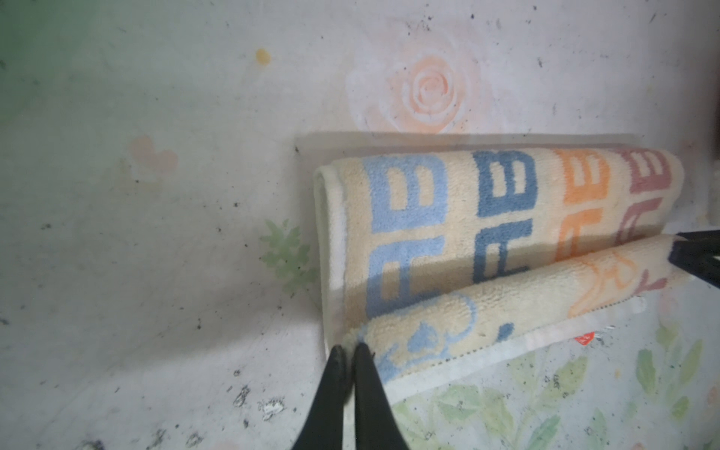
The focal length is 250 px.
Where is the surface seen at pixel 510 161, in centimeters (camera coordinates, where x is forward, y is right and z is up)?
(13.4, 8.5, 2.8)

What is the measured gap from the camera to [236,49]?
0.349 feet

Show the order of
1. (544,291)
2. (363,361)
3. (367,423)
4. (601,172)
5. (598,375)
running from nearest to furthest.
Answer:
(367,423) → (363,361) → (544,291) → (601,172) → (598,375)

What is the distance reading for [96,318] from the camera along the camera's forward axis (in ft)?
0.319

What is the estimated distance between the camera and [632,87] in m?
0.196

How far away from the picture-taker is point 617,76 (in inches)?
7.46

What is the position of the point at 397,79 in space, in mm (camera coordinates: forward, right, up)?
(131, 24, 66)

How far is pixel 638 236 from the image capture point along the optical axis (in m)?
0.178

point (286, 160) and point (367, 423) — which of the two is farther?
point (286, 160)

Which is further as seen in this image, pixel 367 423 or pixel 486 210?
pixel 486 210

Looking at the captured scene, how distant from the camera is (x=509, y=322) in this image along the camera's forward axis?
121 millimetres

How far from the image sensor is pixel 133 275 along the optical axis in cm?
10.0

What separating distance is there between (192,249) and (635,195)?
26.2 centimetres

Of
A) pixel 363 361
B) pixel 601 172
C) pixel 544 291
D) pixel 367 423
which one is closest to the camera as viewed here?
pixel 367 423

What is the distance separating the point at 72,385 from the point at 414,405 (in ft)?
0.521

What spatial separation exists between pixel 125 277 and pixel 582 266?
221mm

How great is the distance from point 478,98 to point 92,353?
215 mm

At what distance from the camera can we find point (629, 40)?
191 mm

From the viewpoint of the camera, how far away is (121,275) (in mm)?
99

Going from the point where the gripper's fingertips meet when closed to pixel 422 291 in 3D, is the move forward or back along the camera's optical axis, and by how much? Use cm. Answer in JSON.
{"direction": "forward", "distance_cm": 3.1}

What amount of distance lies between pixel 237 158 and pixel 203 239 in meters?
0.035

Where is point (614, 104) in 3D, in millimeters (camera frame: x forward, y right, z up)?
(190, 199, 79)

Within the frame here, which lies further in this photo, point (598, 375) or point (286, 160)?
point (598, 375)

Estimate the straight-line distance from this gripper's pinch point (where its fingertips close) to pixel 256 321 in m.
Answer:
0.049

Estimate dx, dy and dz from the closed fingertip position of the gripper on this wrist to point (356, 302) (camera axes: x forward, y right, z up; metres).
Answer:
(0.019, 0.003, 0.015)

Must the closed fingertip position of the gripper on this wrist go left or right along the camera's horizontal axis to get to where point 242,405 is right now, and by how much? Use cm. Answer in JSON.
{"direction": "left", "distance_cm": 5.0}
